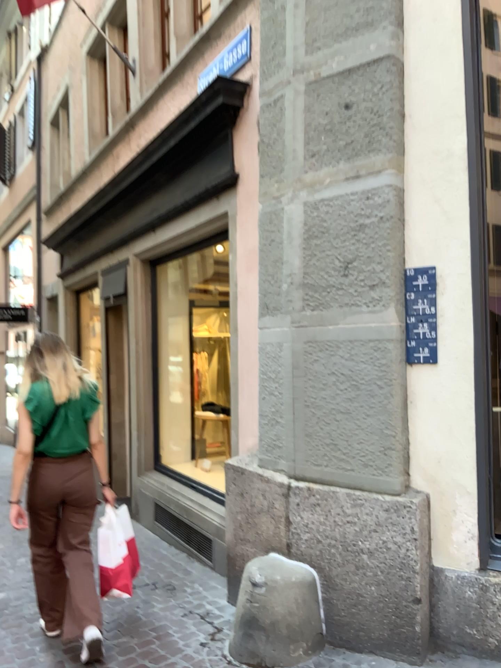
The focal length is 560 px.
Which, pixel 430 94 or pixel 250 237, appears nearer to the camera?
pixel 430 94

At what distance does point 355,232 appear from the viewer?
269cm

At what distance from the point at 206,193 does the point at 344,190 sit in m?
1.54

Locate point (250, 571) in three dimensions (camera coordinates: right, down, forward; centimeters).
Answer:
(0, 114, 266)

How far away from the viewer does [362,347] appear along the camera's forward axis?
2.64 metres

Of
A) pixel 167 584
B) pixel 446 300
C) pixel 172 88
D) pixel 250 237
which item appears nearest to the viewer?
pixel 446 300

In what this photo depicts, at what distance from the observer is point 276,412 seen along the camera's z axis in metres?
3.03

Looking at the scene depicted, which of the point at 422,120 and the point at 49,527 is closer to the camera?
the point at 422,120

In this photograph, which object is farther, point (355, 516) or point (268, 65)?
point (268, 65)

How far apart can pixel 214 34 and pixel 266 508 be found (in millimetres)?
3162

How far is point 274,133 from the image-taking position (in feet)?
10.1

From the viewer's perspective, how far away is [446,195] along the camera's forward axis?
2570 mm

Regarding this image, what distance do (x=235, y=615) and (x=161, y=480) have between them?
2213 mm

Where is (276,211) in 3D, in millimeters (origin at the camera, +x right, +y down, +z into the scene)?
(138, -662, 3072)

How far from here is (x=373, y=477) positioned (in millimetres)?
2607

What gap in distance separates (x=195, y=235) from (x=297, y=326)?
1.74 meters

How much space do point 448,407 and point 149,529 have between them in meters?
3.21

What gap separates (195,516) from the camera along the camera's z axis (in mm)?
4188

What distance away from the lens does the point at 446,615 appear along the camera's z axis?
2.52 m

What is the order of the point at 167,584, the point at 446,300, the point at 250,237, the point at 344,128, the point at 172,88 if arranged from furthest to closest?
the point at 172,88
the point at 167,584
the point at 250,237
the point at 344,128
the point at 446,300

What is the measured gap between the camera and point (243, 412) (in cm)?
341

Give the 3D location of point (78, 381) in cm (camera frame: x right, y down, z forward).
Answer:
(-89, 25, 288)

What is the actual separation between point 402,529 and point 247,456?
42.6 inches
